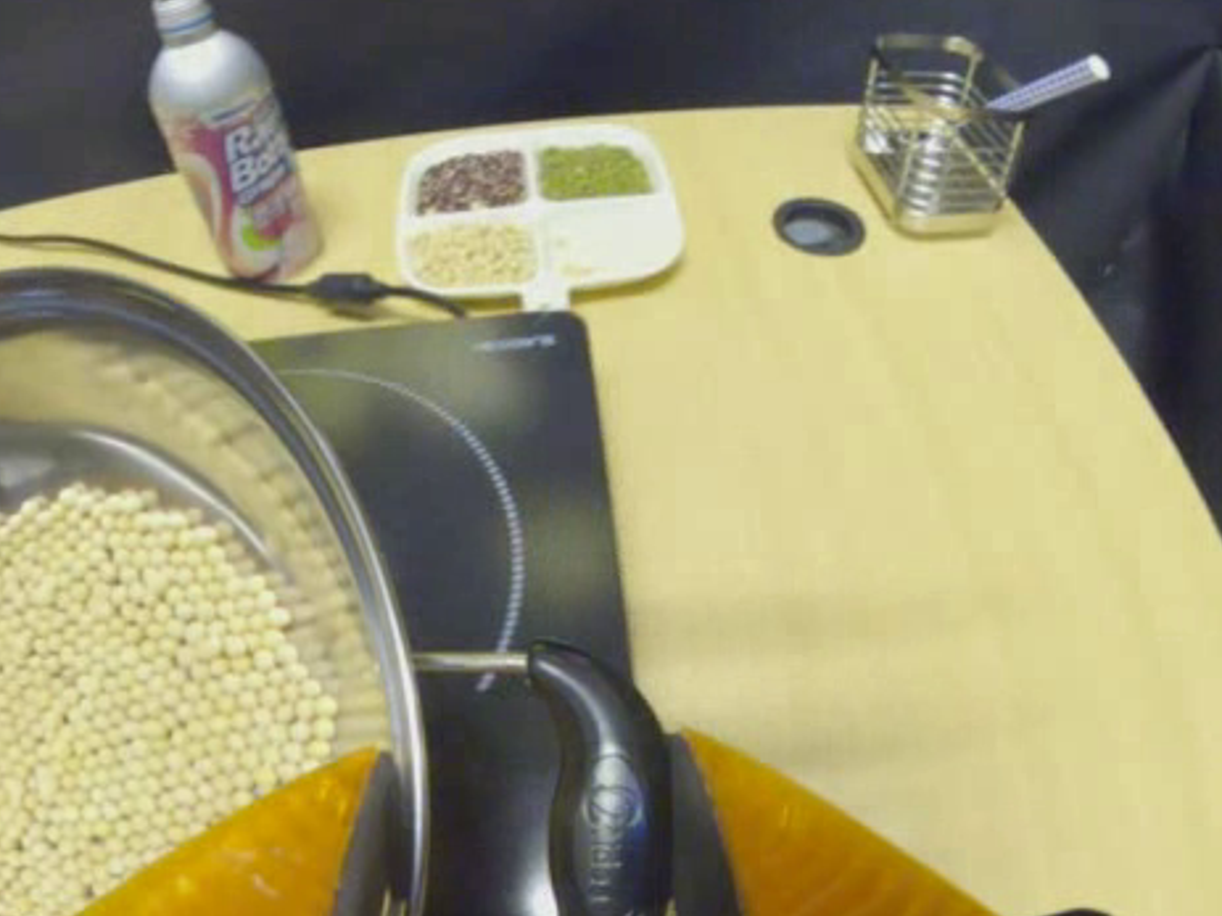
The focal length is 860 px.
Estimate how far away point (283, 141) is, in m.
0.423
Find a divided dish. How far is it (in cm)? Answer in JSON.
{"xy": [534, 207], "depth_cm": 47.0}
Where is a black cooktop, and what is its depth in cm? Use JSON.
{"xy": [468, 471], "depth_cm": 31.2}
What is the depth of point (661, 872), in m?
0.116
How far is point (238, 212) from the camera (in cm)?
43.1
